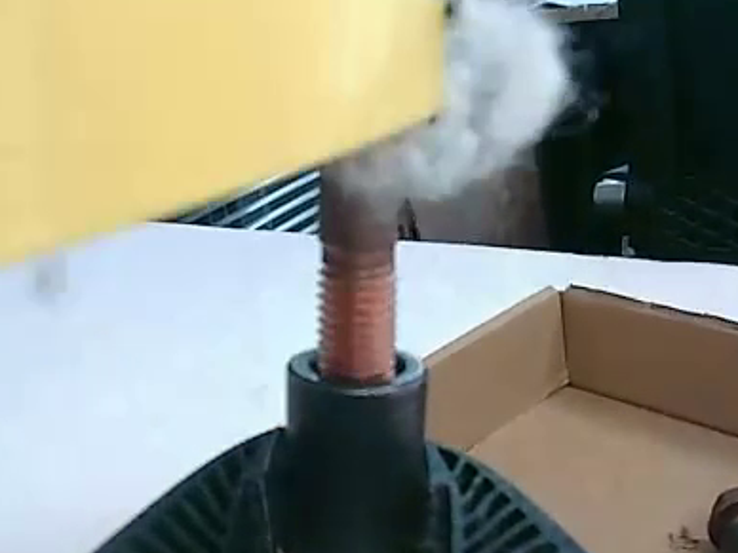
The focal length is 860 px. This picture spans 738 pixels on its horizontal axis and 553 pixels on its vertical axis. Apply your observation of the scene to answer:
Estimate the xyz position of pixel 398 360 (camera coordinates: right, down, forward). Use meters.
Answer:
(0.004, 0.011, 0.116)

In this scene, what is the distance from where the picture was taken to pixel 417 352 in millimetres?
379

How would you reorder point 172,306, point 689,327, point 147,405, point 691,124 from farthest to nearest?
point 691,124 > point 172,306 > point 147,405 > point 689,327

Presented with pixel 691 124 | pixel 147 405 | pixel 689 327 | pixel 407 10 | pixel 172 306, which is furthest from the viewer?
pixel 691 124

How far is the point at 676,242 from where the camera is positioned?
767mm

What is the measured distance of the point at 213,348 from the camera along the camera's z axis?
407 mm

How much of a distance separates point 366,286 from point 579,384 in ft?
0.800

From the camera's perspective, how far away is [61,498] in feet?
1.018

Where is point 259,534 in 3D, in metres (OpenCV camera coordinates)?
(-0.014, 0.034, 0.110)

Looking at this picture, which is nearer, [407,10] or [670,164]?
[407,10]

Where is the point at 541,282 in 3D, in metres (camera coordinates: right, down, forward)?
(0.086, 0.003, 0.429)

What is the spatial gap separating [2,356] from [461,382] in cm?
25.7

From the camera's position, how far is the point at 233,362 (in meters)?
0.394

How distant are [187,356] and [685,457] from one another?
228 millimetres

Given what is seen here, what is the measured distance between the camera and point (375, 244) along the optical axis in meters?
0.103

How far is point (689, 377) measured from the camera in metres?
0.293

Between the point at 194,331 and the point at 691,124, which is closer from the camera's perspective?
the point at 194,331

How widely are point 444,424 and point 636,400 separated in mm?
78

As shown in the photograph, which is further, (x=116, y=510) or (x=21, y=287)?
(x=21, y=287)

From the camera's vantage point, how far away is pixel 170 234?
57.4cm

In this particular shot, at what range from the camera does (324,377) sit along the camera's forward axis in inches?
4.27

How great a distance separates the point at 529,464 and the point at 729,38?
521 millimetres

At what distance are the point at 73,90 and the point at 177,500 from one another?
0.065m
